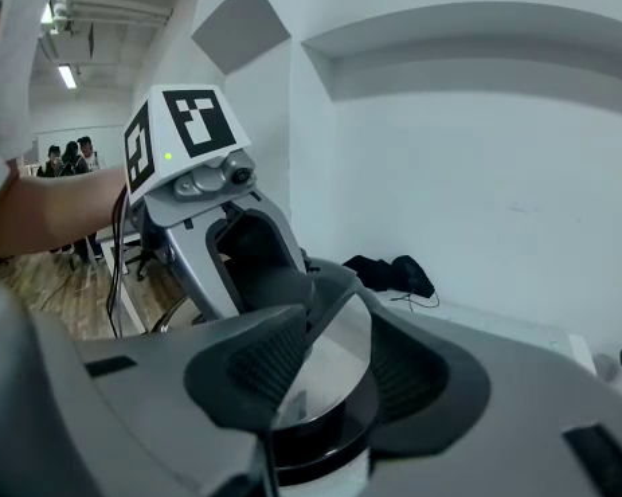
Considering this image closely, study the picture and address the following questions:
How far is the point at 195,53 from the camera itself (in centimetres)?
81.1

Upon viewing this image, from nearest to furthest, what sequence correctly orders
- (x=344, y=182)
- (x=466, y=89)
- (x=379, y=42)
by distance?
(x=466, y=89) < (x=379, y=42) < (x=344, y=182)

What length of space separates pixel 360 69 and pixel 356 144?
242 mm

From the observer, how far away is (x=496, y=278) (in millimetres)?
429

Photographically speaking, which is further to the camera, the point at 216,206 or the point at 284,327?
the point at 216,206

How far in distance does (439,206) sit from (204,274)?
548 mm

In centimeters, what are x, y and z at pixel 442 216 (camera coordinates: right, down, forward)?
(35.4, -7.5, 47.4)

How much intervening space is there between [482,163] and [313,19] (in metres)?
0.593

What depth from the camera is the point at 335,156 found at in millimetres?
625

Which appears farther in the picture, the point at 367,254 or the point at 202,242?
the point at 367,254

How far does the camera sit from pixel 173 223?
0.129m

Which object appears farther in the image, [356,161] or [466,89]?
[356,161]

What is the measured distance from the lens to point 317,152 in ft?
1.904

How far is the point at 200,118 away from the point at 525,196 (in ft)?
2.049

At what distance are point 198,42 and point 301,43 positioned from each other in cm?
43.2

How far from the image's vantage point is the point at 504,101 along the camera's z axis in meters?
0.262

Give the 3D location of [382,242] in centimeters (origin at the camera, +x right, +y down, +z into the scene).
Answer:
(22.6, -1.5, 62.6)

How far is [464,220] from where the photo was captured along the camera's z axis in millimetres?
440

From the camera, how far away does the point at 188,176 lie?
13.4cm

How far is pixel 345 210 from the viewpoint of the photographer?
0.672 meters

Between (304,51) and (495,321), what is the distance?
0.920m

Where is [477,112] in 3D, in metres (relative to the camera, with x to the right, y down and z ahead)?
(0.396, -0.314, 0.315)

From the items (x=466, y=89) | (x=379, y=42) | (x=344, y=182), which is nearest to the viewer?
(x=466, y=89)
